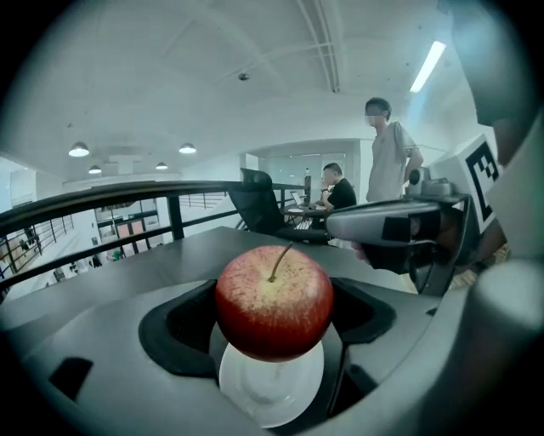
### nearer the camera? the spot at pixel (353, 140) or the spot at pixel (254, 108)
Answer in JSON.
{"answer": "spot at pixel (353, 140)"}

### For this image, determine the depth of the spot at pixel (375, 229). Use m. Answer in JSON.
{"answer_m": 0.09}

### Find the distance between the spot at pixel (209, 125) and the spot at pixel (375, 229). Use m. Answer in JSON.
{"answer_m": 4.95}

